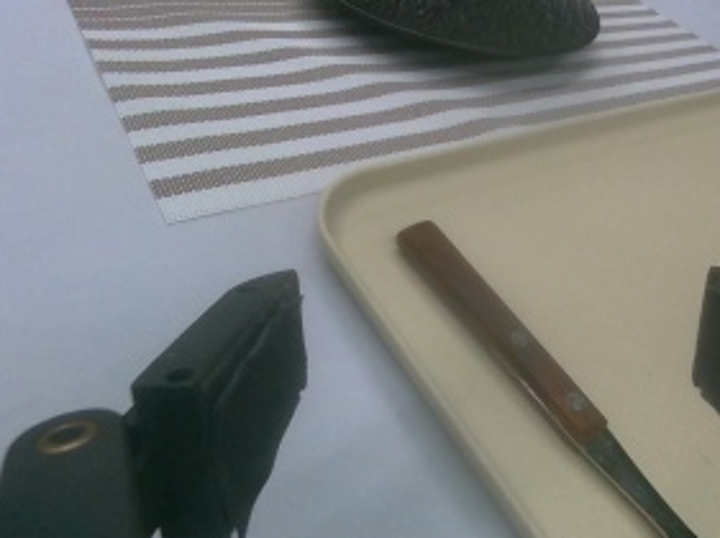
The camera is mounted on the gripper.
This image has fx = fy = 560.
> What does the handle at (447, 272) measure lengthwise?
0.09 metres
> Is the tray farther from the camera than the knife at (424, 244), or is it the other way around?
The tray
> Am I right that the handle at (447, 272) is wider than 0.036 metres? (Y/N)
N
